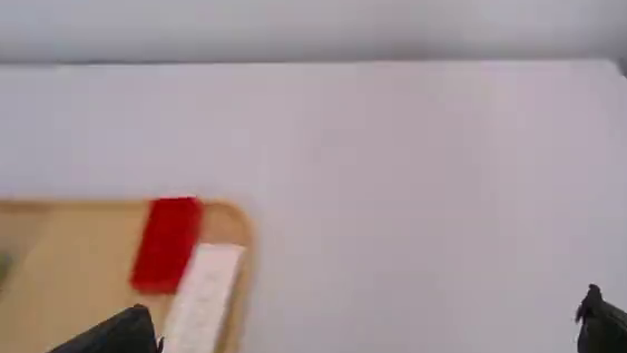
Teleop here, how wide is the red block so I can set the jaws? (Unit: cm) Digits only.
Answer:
3.5
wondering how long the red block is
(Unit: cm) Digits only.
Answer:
6.8
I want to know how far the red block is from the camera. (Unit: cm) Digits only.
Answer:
29.0
